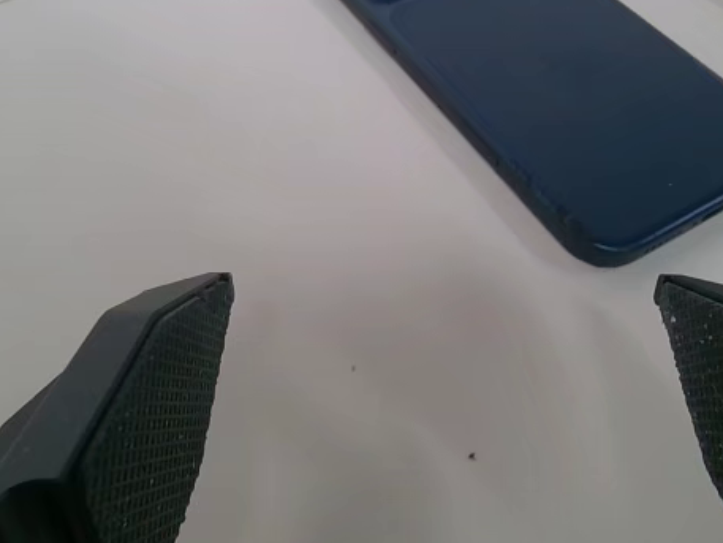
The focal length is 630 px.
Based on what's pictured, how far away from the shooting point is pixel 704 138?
152mm

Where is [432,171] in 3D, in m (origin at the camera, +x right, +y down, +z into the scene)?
(0.019, -0.026, 0.163)

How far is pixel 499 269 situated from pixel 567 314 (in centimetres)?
1.8

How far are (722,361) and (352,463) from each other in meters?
0.065

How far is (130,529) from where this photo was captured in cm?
6.7

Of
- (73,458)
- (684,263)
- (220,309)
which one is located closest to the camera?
(73,458)

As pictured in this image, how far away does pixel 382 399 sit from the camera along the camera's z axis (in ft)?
0.406

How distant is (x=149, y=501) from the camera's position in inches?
2.79

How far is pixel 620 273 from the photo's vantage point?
5.57 inches

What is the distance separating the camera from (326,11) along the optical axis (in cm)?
20.5

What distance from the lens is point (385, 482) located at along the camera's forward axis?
0.115 meters

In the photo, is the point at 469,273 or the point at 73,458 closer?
the point at 73,458

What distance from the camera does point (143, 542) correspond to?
0.227ft

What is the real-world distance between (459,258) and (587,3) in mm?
101

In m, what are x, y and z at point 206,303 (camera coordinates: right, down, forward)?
(-0.022, 0.005, 0.092)

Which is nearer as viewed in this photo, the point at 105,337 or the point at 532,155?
the point at 105,337

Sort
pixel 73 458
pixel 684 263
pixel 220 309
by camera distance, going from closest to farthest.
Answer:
pixel 73 458 < pixel 220 309 < pixel 684 263

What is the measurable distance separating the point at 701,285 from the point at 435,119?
3.90 inches

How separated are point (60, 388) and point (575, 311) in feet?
0.347

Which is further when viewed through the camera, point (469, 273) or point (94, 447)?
point (469, 273)

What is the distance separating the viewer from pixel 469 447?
0.119 meters

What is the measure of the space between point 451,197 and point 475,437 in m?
0.064

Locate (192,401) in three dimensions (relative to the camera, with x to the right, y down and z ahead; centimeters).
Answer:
(-2.3, 1.7, 8.6)
